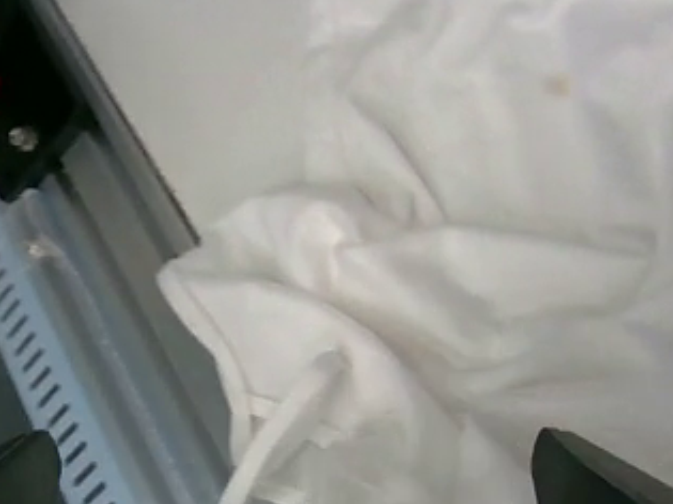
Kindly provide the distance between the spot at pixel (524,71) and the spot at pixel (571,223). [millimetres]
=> 58 mm.
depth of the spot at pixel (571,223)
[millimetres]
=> 282 mm.
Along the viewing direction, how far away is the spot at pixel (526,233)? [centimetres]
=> 28.8 cm.
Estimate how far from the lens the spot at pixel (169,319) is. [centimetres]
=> 36.4 cm.
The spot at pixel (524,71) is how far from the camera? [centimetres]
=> 30.2 cm.
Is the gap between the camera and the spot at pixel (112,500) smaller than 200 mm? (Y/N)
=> N.
